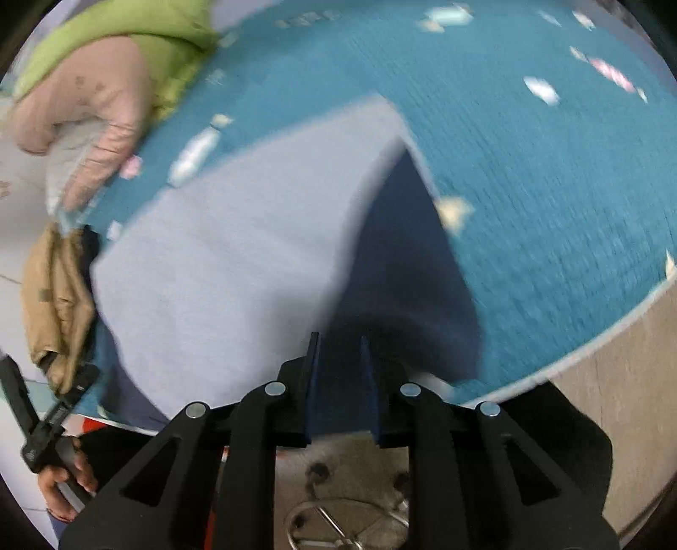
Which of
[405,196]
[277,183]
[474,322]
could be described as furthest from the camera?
[277,183]

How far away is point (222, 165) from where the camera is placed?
0.773 ft

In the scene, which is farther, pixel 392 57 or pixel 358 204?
pixel 392 57

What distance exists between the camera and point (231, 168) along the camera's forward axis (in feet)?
0.745

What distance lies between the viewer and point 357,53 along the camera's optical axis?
243 millimetres

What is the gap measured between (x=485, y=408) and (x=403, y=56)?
33.3 cm

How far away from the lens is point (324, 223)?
0.172 meters

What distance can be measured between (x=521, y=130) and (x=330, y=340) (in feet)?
0.719

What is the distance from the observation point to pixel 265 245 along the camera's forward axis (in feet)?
0.601

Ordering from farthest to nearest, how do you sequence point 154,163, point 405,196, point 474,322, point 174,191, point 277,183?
point 154,163 → point 174,191 → point 277,183 → point 405,196 → point 474,322

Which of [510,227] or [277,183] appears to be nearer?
[510,227]

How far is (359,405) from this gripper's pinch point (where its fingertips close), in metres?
0.041

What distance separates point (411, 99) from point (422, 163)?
86mm

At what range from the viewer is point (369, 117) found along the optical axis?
0.190m

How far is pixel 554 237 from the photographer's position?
123 mm

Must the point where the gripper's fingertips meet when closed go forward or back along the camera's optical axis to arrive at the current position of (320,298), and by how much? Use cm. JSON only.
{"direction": "forward", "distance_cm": 3.0}

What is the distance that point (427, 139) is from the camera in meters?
0.171

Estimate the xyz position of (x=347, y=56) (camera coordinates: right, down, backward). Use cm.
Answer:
(1.3, -28.3, -24.8)

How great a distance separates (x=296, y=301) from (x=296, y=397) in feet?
0.309

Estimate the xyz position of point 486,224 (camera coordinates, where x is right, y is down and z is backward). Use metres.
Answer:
(0.093, -0.032, -0.141)

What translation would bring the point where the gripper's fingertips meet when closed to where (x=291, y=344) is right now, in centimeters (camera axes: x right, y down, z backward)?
(-3.0, 0.7, -2.9)

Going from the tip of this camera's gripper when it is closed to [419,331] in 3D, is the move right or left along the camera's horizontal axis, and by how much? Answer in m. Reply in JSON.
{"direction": "right", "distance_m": 0.044}

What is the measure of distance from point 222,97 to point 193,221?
265 mm

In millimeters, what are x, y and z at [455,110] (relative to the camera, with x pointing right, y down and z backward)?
(100, -139, -170)

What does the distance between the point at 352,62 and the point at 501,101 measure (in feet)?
0.608

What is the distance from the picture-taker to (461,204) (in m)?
0.149
